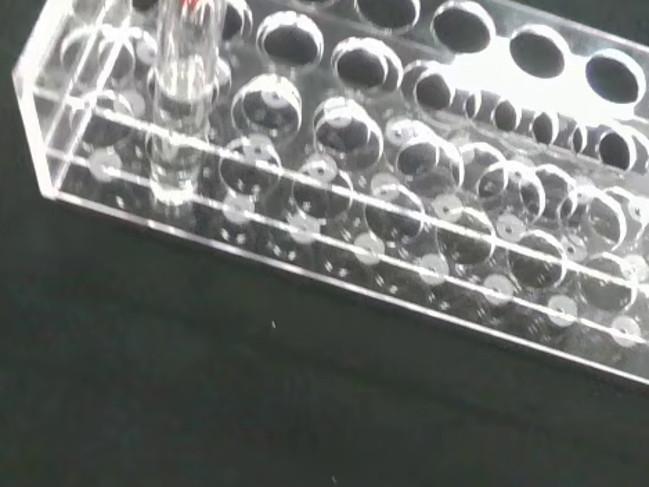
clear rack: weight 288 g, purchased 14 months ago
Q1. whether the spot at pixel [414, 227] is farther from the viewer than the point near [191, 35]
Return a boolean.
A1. true

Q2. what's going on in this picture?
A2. a clear plastic rack with rows of round holes sits on a dark surface, with a clear tube standing in it near one end.

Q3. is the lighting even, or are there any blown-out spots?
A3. uneven, with a bright glare spot

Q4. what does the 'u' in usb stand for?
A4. universal

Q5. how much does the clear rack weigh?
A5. the clear rack weighs 288 g.

